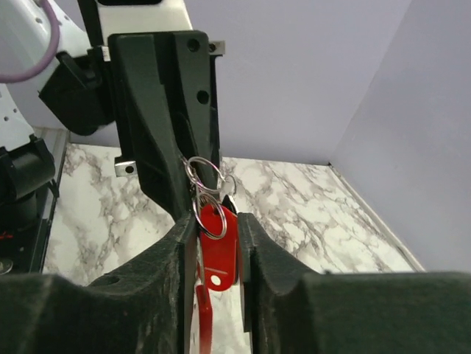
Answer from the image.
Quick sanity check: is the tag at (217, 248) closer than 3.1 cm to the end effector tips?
yep

